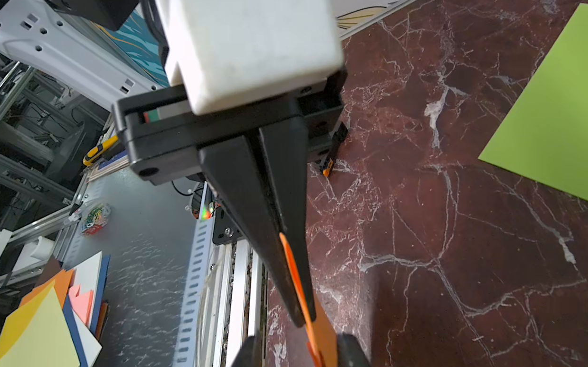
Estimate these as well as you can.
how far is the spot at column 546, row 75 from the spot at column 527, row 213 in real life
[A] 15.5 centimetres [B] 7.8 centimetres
[A] 15.5 centimetres
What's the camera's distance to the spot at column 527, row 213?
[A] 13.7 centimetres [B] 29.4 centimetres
[B] 29.4 centimetres
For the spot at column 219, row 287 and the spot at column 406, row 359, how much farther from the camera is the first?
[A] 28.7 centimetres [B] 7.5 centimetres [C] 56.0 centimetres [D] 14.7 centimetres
[D] 14.7 centimetres
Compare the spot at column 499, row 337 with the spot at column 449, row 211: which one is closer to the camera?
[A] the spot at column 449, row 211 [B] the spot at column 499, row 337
[B] the spot at column 499, row 337
